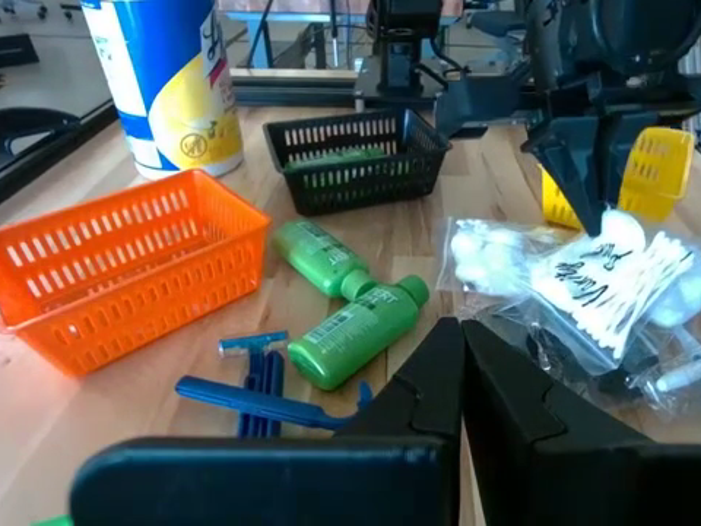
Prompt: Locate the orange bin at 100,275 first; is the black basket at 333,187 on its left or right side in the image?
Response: right

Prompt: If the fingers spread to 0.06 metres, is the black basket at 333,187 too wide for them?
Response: yes

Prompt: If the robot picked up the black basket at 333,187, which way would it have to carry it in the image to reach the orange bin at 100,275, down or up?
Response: down

